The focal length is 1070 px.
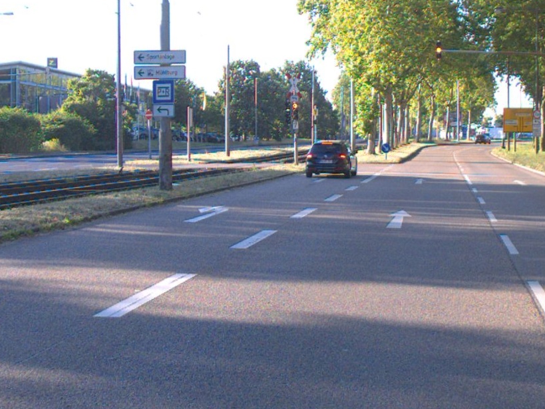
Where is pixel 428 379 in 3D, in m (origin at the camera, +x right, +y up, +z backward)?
(1.00, -1.07, -6.98)

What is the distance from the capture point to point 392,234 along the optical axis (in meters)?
17.5

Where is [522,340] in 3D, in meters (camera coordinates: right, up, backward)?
(1.91, -0.99, -8.28)

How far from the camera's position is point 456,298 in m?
10.6

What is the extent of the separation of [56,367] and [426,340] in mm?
2869

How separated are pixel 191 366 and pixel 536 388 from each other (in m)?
2.24

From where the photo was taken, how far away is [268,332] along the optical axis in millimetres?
8555

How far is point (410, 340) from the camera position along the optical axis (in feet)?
27.5

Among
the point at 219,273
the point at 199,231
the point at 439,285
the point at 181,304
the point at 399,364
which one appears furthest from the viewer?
the point at 199,231

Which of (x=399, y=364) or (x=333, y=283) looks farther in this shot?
(x=333, y=283)

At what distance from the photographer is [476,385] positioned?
6752mm

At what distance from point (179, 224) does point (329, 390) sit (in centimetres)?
1253

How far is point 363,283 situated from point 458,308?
165 centimetres

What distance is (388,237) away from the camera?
16.9 meters

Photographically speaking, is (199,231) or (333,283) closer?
(333,283)

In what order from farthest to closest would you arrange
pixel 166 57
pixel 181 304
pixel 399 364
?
pixel 166 57 → pixel 181 304 → pixel 399 364

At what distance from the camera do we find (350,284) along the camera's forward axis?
448 inches

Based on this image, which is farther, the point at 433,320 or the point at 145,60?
the point at 145,60

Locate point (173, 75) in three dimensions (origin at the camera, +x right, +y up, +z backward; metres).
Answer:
(-2.61, 3.22, -28.15)

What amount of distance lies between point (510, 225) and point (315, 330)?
11.5m

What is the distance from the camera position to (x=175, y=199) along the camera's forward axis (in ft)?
83.5

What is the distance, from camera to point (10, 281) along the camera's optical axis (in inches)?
446

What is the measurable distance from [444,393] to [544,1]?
238 feet
